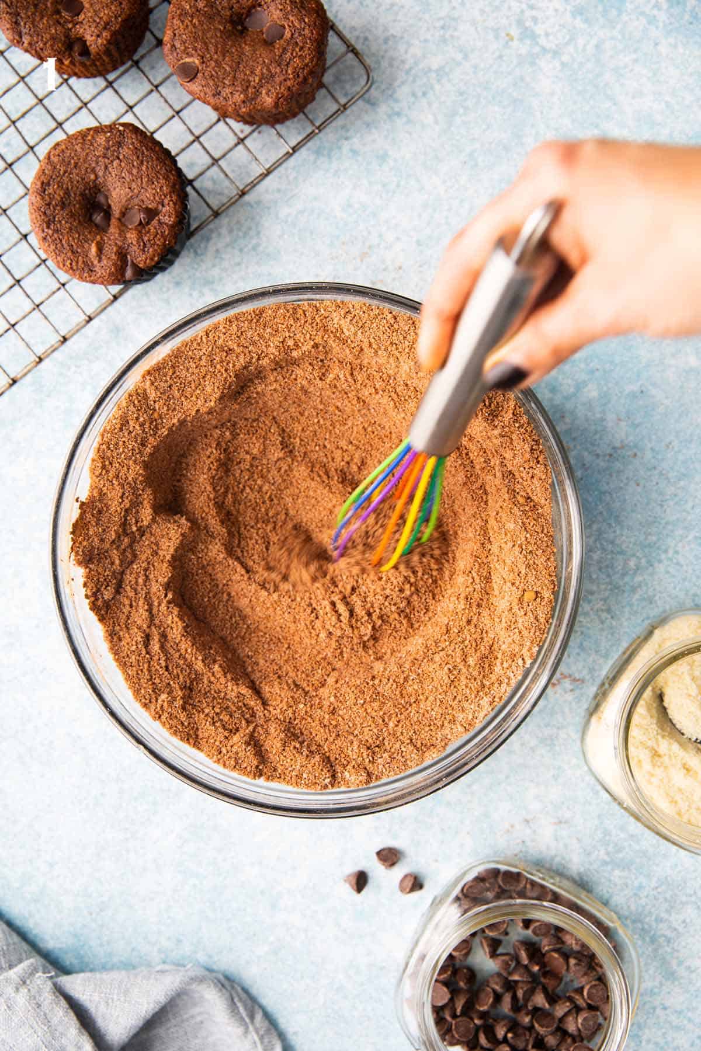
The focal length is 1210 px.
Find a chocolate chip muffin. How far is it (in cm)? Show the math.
Pixel: (110, 206)
Opposite edges: (61, 141), (158, 271)
Apparent span = √((158 − 61)² + (271 − 141)²) = 162 px
True span ≈ 7.5 cm
Depth = focal length × true span ÷ apparent span = 1210 × 7.5 ÷ 162 = 56.0 cm
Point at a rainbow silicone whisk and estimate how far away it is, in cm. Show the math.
Pixel: (451, 397)
Opposite edges: (372, 564), (555, 202)
Apparent span = √((555 − 372)² + (564 − 202)²) = 406 px
True span ≈ 14.6 cm
Depth = focal length × true span ÷ apparent span = 1210 × 14.6 ÷ 406 = 43.5 cm
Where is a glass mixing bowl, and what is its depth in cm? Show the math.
Pixel: (198, 762)
Opposite edges: (55, 505), (538, 695)
Apparent span = √((538 − 55)² + (695 − 505)²) = 519 px
True span ≈ 23.5 cm
Depth = focal length × true span ÷ apparent span = 1210 × 23.5 ÷ 519 = 54.8 cm
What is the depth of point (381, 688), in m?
0.54
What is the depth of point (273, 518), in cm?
56.0
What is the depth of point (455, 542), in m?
0.55
